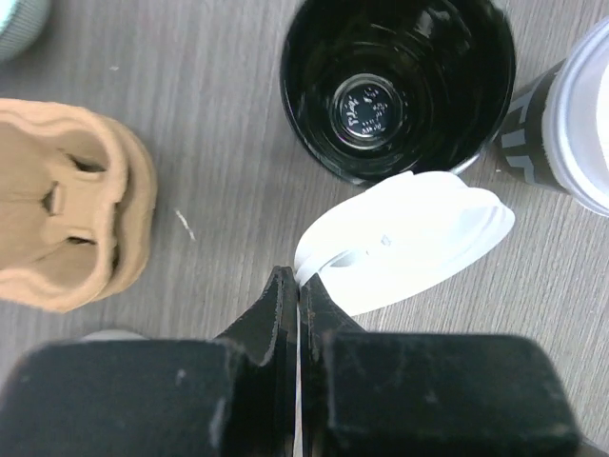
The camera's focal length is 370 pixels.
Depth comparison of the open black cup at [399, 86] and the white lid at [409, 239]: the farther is the open black cup.
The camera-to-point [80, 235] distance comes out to 22.7 centimeters.
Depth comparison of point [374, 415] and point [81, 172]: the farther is point [81, 172].
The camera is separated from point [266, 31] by 23.9 centimeters.
